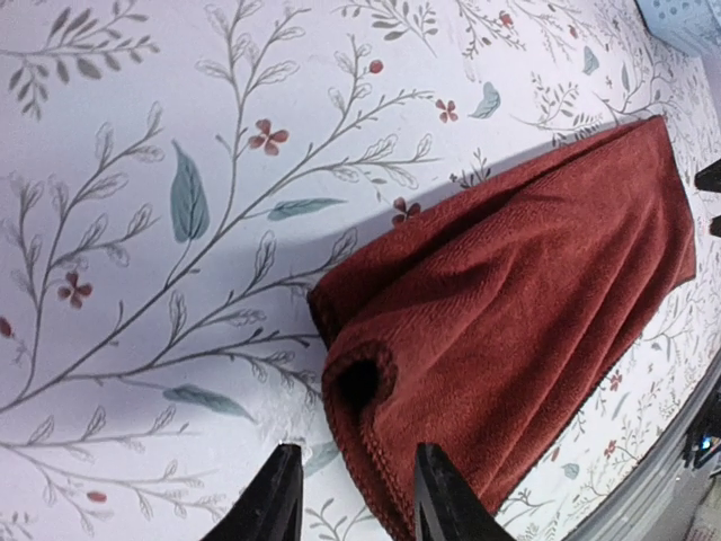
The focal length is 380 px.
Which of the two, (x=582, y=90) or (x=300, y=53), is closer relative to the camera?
(x=300, y=53)

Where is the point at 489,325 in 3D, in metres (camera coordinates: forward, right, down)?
(0.160, 0.058, 0.026)

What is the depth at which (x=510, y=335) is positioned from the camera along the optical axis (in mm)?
166

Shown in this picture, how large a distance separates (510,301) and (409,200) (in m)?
0.065

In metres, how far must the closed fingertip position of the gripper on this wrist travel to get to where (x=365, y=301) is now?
0.059

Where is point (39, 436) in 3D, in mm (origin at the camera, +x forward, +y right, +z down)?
(97, -116, 62)

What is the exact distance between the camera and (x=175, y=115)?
11.7cm

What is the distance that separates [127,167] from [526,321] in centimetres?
18.0

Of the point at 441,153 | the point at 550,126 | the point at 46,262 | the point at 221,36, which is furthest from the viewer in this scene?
the point at 550,126

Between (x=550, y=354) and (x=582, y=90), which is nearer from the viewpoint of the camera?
(x=550, y=354)

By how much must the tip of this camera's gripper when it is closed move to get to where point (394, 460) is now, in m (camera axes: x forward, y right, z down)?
(0.046, 0.015, 0.026)

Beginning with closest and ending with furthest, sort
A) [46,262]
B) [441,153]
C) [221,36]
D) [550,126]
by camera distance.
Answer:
1. [46,262]
2. [221,36]
3. [441,153]
4. [550,126]

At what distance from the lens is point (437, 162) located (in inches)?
6.32

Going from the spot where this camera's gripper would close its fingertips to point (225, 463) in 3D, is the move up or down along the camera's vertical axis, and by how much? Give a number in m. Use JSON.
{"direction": "down", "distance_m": 0.023}

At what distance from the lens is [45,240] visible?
100 millimetres

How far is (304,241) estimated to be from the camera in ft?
0.452

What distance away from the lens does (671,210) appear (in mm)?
244

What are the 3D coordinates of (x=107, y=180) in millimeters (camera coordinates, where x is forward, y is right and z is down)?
(109, -84, -29)

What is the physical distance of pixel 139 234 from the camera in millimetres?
114

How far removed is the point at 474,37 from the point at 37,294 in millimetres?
225

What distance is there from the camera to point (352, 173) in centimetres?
14.5

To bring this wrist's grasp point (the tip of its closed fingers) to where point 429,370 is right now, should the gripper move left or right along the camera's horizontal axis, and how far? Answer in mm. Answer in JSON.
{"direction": "right", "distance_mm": 28}

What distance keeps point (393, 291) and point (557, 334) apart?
0.101 m

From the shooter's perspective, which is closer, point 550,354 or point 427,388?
point 427,388

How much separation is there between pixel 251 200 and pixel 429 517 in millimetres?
112

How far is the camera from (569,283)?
0.600ft

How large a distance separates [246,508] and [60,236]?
4.14 inches
